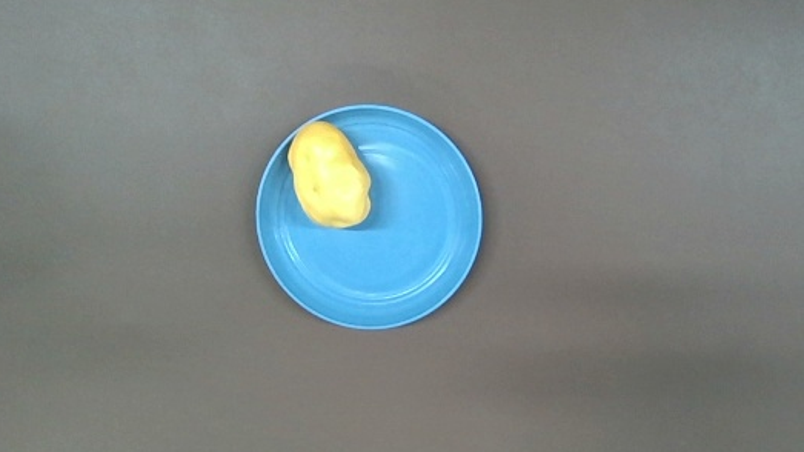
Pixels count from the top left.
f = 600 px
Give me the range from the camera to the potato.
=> 48.3 cm
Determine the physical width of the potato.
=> 6.2 cm
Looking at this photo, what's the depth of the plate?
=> 54.0 cm
